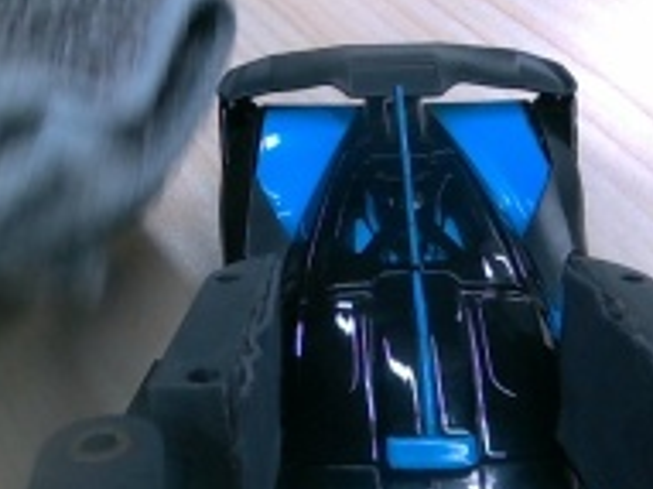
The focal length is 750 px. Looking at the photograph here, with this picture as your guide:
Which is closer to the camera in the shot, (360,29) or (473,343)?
(473,343)

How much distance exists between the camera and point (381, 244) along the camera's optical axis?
103mm

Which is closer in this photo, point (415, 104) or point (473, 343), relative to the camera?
point (473, 343)

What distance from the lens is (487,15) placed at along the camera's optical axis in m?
0.215

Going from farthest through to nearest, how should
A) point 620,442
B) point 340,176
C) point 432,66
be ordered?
point 432,66 → point 340,176 → point 620,442

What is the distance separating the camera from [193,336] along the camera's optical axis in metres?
0.077

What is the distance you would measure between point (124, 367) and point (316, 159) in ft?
0.183

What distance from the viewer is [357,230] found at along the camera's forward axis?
0.349ft

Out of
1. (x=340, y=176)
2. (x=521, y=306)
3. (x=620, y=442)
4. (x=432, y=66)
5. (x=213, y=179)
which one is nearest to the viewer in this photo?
(x=620, y=442)

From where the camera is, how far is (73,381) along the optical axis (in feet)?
0.467

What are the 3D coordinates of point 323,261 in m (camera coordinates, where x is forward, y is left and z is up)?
(0.102, 0.000, -0.002)

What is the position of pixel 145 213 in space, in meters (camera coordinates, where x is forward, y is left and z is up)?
(0.170, 0.040, 0.007)

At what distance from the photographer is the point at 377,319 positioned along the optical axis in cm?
9.4

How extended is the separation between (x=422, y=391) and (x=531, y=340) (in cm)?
1.6

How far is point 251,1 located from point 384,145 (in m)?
0.118

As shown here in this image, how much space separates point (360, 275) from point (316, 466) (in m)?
0.026

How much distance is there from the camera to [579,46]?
0.204 meters

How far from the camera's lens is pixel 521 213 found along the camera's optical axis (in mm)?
111

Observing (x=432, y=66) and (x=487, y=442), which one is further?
(x=432, y=66)

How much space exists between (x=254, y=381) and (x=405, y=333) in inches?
0.95

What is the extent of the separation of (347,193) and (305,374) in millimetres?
34

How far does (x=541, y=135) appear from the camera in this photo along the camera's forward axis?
0.128m

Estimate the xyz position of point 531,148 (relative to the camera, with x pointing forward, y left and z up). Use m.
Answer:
(0.125, -0.035, 0.016)
